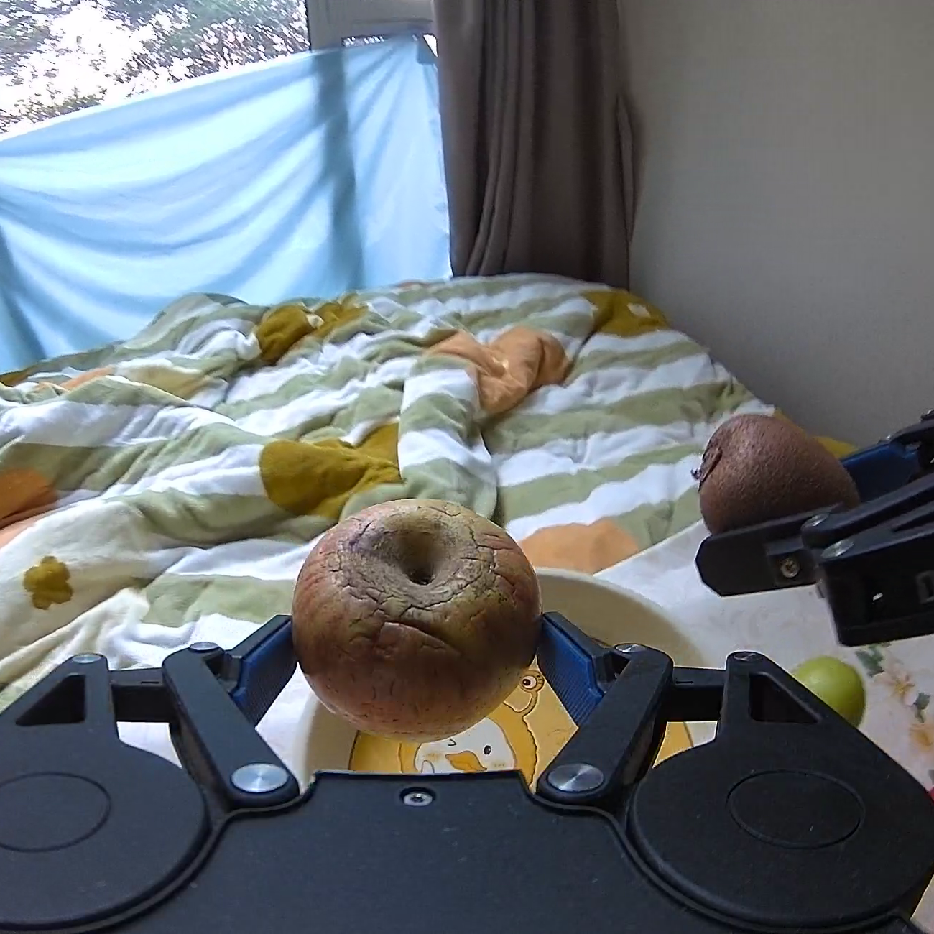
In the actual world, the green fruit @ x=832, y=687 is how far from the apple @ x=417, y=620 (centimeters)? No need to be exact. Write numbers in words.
twenty-one centimetres

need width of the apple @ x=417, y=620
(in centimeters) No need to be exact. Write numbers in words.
six centimetres

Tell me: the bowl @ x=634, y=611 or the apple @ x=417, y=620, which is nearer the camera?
the apple

